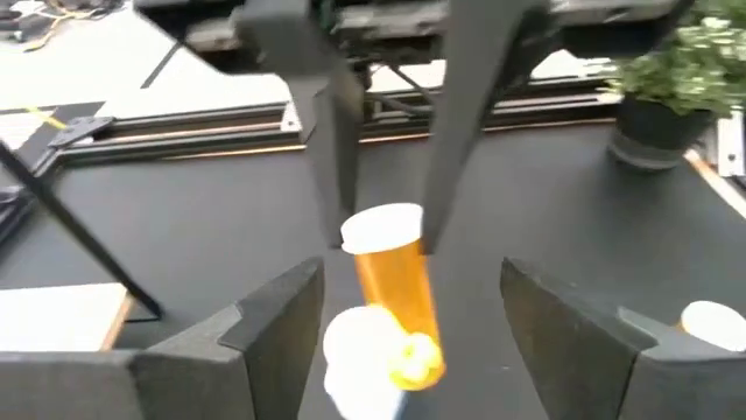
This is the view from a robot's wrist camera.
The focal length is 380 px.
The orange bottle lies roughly 1.9 centimeters from the fingertips.
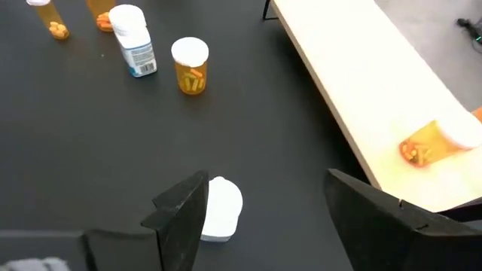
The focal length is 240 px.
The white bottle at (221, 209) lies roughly 10.5 centimeters from the fingertips.
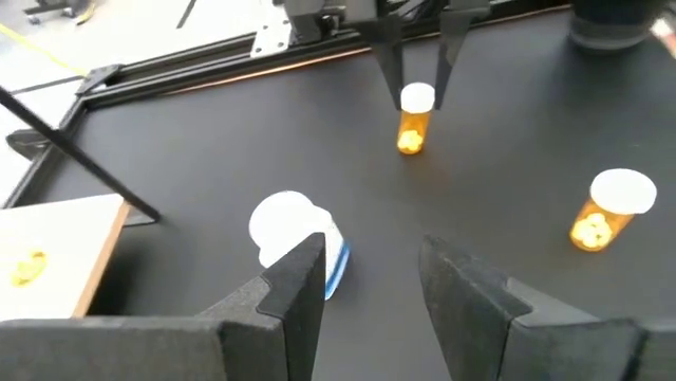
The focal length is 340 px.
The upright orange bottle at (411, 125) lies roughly 20.4 centimeters from the fingertips.
